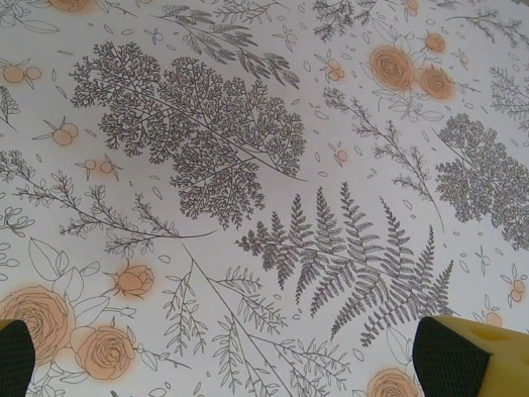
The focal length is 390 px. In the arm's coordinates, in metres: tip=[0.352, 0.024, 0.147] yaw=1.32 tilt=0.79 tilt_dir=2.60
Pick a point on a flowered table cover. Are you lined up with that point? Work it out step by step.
Flowered table cover: at (218, 166)
Going straight down, the gripper lands at: (154, 322)
Offset right in the image ≈ 0.037 m
Offset up in the image ≈ 0.093 m
Image right, in the arm's axes = (cos(yaw), sin(yaw)) = (cos(1.32), sin(1.32)) = (0.248, 0.969)
Image up, in the arm's axes = (-sin(yaw), cos(yaw)) = (-0.969, 0.248)
Move = offset right × image right + offset up × image up = 0.037 × (0.248, 0.969) + 0.093 × (-0.969, 0.248) = (-0.081, 0.059) m
Target = tip + move = (0.352, 0.024) + (-0.081, 0.059) = (0.271, 0.083) m
Length of the move = √((-0.081)² + 0.059²) = 0.100 m
Lined up (within 0.02 m)? 0.100 ≥ 0.02, so no
